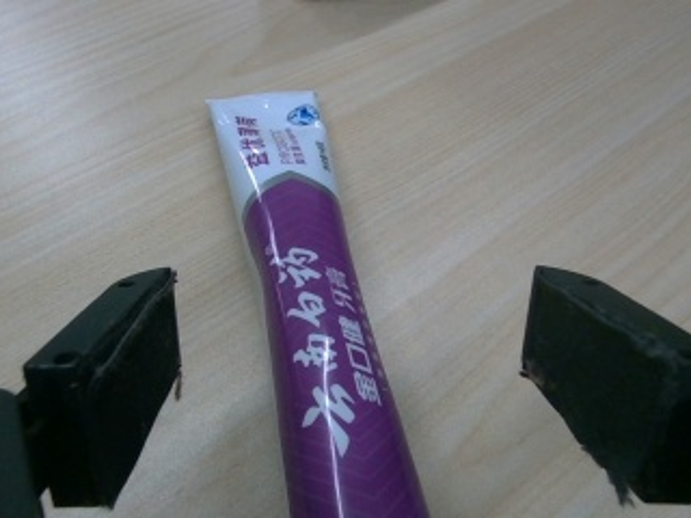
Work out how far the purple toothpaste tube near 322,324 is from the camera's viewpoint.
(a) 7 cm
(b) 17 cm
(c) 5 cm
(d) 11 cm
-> (d) 11 cm
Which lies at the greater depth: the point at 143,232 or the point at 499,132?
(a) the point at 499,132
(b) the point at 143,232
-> (a) the point at 499,132
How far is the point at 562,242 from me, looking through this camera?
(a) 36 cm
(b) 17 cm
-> (b) 17 cm
